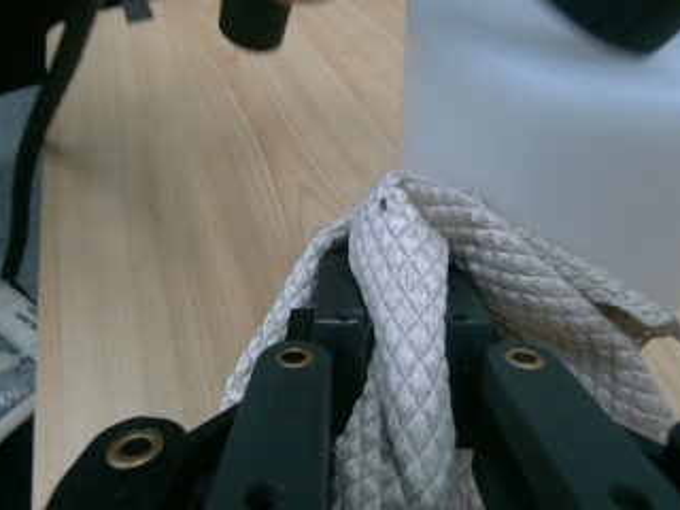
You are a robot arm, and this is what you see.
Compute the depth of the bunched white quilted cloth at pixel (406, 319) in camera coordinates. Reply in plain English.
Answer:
From where the picture was taken, the bunched white quilted cloth at pixel (406, 319) is about 7.9 cm away.
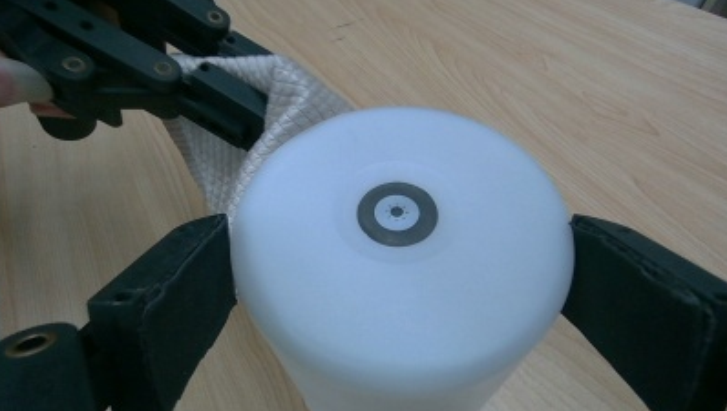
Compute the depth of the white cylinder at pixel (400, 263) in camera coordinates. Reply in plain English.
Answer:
From where the picture was taken, the white cylinder at pixel (400, 263) is about 7.8 cm away.
